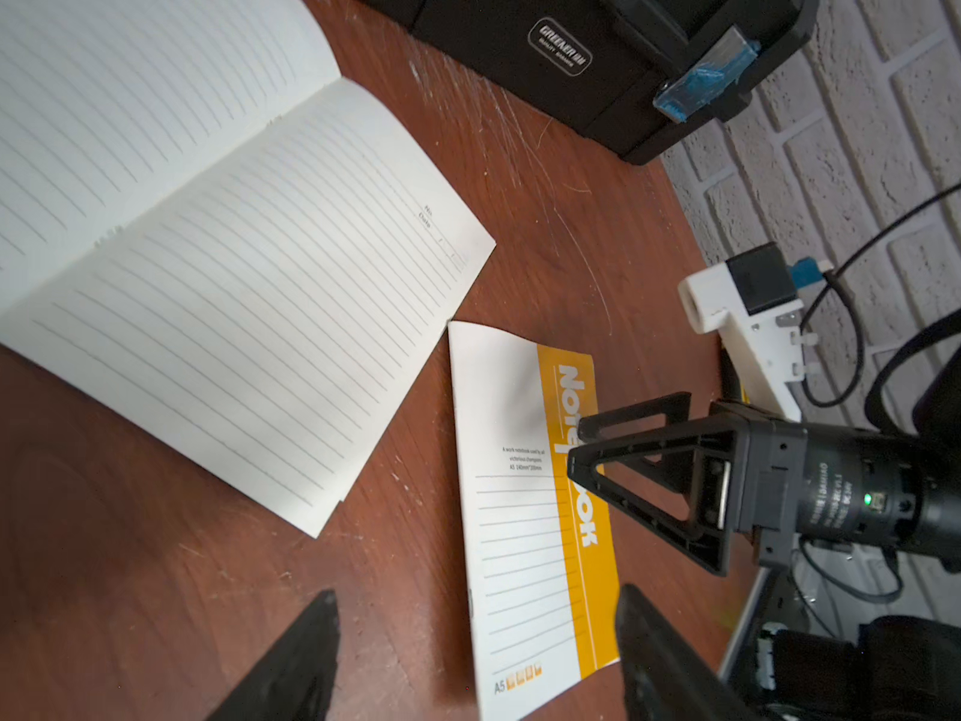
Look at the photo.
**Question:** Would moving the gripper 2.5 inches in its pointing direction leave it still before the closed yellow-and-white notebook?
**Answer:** yes

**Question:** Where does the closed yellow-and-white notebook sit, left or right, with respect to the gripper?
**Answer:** right

